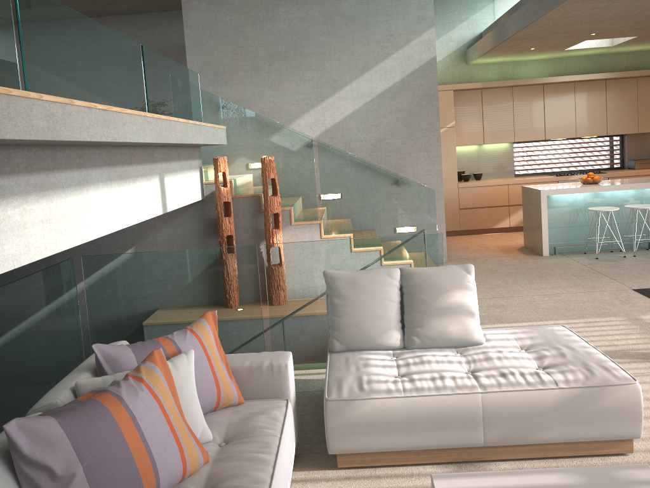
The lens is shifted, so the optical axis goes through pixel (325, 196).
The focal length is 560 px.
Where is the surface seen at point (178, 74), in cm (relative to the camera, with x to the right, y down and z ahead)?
(-136, -113, 518)

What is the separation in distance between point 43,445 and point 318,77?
6.19 metres

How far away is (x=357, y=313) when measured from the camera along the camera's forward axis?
3.44 meters

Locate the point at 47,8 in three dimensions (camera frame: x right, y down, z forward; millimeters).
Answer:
(-1432, -972, 2900)

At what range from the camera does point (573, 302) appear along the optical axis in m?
5.43

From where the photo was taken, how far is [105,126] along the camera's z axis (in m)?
3.01

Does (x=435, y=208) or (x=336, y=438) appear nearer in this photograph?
(x=336, y=438)

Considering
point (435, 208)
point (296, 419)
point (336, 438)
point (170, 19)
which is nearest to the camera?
point (336, 438)

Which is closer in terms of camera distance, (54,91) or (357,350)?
(54,91)

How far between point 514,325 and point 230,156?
3.41 meters

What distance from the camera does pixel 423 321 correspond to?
3.42 metres

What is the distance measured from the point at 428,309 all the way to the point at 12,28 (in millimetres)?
2667

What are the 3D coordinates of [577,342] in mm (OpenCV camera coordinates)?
(1514, 869, 3356)

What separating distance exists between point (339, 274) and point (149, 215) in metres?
1.76

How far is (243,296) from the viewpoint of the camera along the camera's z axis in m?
4.21

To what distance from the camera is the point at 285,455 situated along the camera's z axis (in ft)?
8.12

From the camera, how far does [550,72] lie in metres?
9.94

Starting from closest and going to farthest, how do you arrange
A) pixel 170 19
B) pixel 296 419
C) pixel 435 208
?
pixel 296 419 → pixel 435 208 → pixel 170 19

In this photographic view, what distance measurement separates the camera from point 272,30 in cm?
742

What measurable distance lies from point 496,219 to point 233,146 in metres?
5.25

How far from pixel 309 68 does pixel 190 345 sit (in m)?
5.34

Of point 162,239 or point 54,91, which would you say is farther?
point 162,239

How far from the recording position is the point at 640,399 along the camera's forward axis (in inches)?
109
